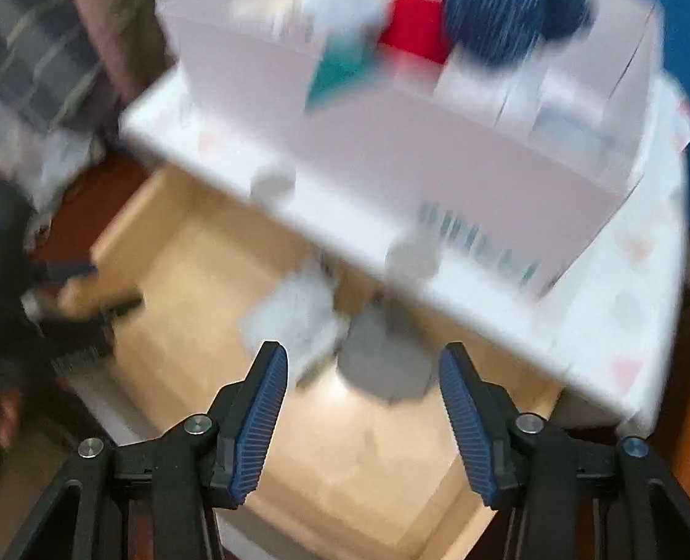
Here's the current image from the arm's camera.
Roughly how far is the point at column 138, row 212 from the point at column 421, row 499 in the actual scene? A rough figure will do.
37 cm
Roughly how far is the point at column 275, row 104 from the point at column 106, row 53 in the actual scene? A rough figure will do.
50 cm
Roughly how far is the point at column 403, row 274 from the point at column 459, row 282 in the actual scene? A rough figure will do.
3 cm
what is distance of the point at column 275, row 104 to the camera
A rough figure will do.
20 cm
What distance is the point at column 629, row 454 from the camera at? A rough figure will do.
6 cm
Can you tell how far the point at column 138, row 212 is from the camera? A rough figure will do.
33 cm
